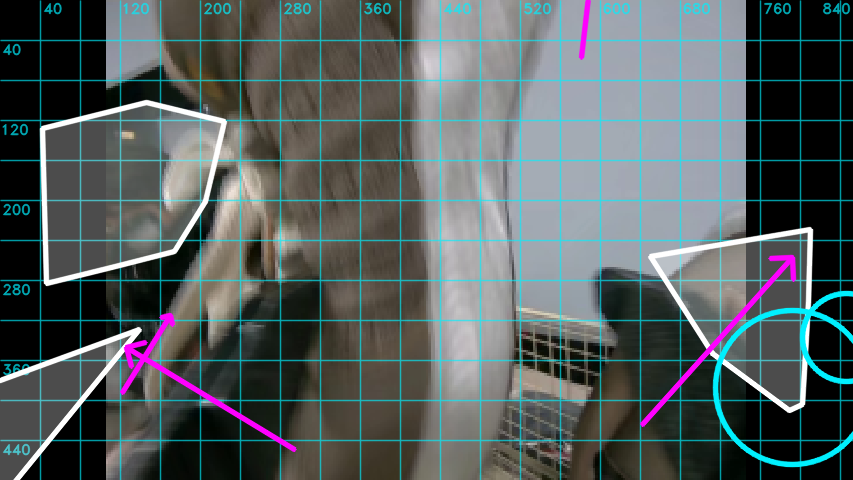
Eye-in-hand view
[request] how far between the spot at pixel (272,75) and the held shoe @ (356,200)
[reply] About 36 mm
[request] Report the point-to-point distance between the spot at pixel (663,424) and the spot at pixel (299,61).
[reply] About 110 mm
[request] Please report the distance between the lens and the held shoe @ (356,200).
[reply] About 92 mm
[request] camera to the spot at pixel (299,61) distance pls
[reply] About 89 mm
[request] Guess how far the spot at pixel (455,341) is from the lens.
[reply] About 89 mm
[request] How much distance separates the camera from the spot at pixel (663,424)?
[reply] About 76 mm
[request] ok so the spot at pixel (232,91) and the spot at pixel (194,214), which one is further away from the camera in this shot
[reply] The spot at pixel (194,214)
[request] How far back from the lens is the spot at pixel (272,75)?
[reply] About 92 mm
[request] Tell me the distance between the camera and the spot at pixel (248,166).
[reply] About 109 mm
